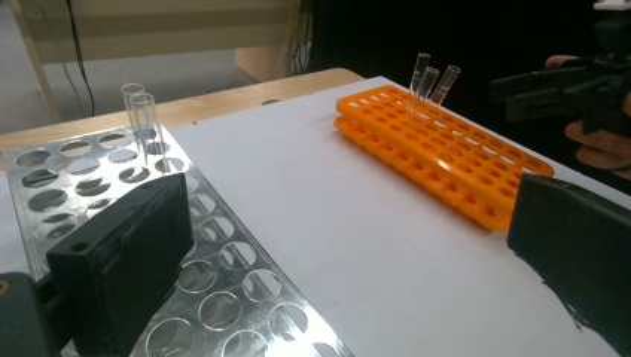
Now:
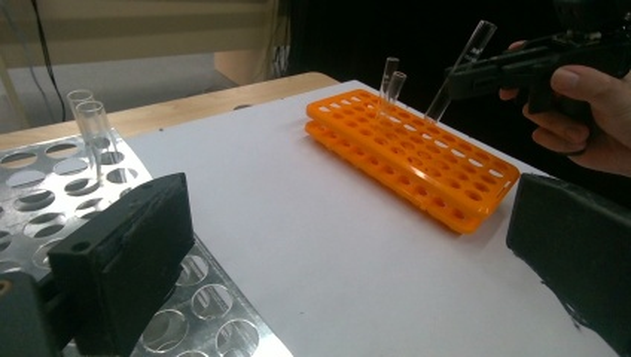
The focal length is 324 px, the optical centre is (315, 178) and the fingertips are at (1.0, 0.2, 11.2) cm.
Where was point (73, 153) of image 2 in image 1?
[123, 143]
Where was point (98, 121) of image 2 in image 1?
[148, 113]
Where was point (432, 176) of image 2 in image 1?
[463, 172]
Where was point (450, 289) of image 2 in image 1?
[481, 285]
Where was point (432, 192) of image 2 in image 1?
[463, 188]
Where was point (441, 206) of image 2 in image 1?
[472, 202]
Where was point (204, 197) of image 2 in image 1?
[240, 187]
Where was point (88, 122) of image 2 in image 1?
[138, 114]
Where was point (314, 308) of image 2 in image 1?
[349, 298]
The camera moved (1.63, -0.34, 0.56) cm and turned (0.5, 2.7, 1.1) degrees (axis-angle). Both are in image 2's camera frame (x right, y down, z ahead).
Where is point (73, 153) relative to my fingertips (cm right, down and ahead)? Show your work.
Same point in image 1: (123, 143)
Lens distortion: small
Corrected for the turn = (123, 143) rotated by (-0.5, -2.7, -1.1) degrees = (101, 149)
Shift in x = 101 − 73 = 28 px
Pixels from centre = 101 − 315 = -214 px
Depth = (focal length × move right − pixels from centre × move ahead) ÷ shift = (324 × 1.63 − (-214) × 0.56) ÷ 28 = (528.12 − (-119.84)) ÷ 28 = 647.96 ÷ 28 = 23.1 cm
Right of the camera = (x − centre x) × depth ÷ focal length = (73 − 315) × 23.1 ÷ 324 = -17.3 cm
Down from the camera = (y − centre y) × depth ÷ focal length = (153 − 178) × 23.1 ÷ 324 = -1.8 cm
Offset = (right, down, depth) − fingertips = (-17.3, -1.8, 23.1) − (1.0, 0.2, 11.2) = (-18.3, -2.0, 11.9) cm
Between the fingers? no
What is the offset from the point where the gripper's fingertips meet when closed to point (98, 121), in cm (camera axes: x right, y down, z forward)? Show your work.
Same point in image 1: (148, 113)
Lens distortion: small
Corrected for the turn = (148, 113) rotated by (-0.5, -2.7, -1.1) degrees = (127, 118)
Shift in x = 127 − 98 = 29 px
Pixels from centre = 127 − 315 = -188 px
Depth = (focal length × move right − pixels from centre × move ahead) ÷ shift = (324 × 1.63 − (-188) × 0.56) ÷ 29 = (528.12 − (-105.28)) ÷ 29 = 633.4 ÷ 29 = 21.8 cm
Right of the camera = (x − centre x) × depth ÷ focal length = (98 − 315) × 21.8 ÷ 324 = -14.6 cm
Down from the camera = (y − centre y) × depth ÷ focal length = (121 − 178) × 21.8 ÷ 324 = -3.8 cm
Offset = (right, down, depth) − fingertips = (-14.6, -3.8, 21.8) − (1.0, 0.2, 11.2) = (-15.6, -4.0, 10.6) cm
Between the fingers? no
